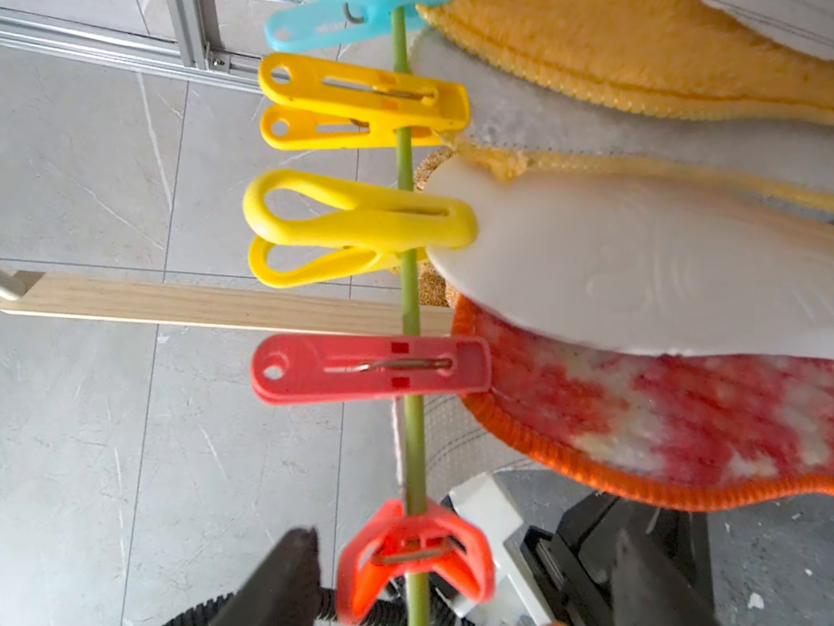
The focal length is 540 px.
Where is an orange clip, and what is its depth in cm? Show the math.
Location: (401, 543)
Edges: (336, 568), (487, 542)
Apparent size = √((487 - 336)² + (568 - 542)²) = 153 px
Physical size ≈ 3.1 cm
Distance = focal length × physical size / apparent size = 540 × 3.1 / 153 = 10.9 cm
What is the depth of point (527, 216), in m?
0.154
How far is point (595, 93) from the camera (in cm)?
17.1
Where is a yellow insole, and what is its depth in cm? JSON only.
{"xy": [571, 17], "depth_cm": 17.6}
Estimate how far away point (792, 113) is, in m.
0.193
